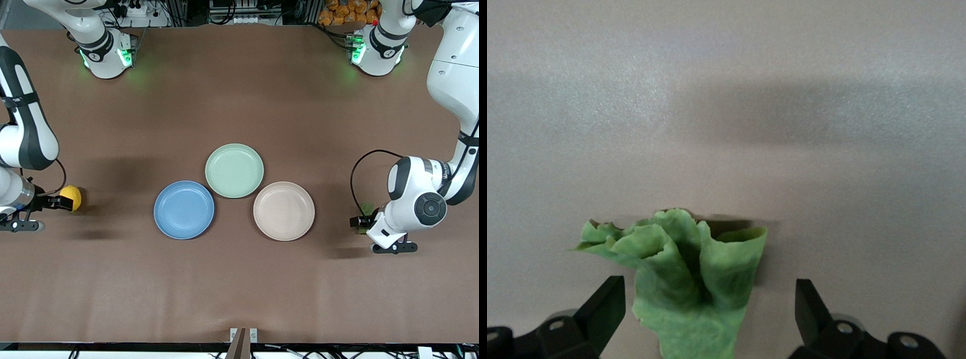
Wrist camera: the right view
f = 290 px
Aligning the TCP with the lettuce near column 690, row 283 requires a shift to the left.
